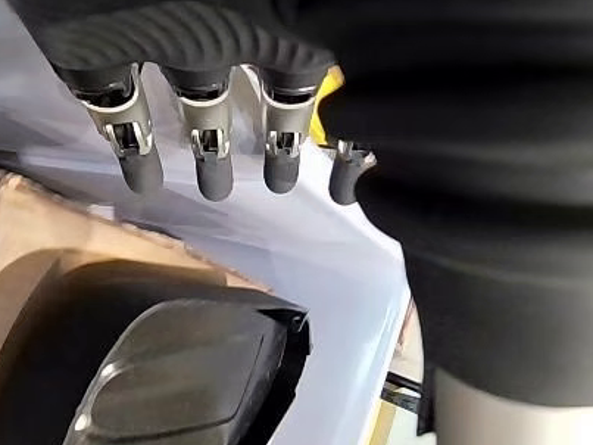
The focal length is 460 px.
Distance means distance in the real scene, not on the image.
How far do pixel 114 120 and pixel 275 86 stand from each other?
0.155 feet

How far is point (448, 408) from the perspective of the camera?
0.072 meters

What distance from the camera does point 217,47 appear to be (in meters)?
0.087

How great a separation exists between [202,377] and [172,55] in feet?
0.785

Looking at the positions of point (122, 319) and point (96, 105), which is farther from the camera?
point (122, 319)

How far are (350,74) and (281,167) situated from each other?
111mm

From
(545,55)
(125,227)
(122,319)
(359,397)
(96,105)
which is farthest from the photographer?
(359,397)

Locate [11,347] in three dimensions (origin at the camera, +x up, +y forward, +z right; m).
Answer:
(-0.049, 0.168, -0.114)

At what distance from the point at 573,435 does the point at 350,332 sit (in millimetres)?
360

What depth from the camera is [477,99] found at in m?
0.054

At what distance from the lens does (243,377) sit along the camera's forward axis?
0.328m

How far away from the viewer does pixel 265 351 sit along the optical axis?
0.348 meters

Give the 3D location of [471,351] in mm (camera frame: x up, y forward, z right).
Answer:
(-18, 65, 24)

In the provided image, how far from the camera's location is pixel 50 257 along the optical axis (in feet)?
0.588

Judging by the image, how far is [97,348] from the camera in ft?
0.509

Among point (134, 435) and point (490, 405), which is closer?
point (490, 405)

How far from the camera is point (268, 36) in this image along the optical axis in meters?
0.083

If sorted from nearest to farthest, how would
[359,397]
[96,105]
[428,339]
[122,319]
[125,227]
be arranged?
[428,339], [96,105], [122,319], [125,227], [359,397]

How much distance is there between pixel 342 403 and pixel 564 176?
1.302ft

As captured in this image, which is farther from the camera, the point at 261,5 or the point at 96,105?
the point at 96,105

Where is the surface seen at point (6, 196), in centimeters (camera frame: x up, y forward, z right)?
(1.0, 15.8, -10.5)

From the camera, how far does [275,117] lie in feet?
0.503
